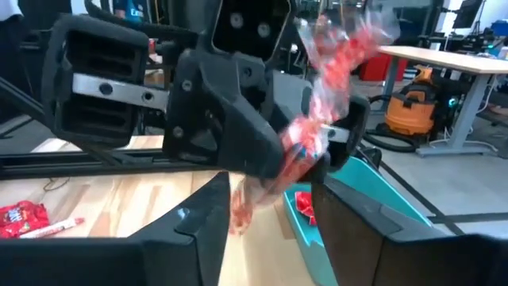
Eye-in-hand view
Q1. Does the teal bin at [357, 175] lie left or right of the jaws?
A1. Right

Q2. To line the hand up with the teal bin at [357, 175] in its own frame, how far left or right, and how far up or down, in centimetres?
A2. 16.5 cm right, then 14.8 cm down

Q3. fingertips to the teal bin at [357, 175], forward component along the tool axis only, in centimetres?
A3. Roughly 29.0 cm

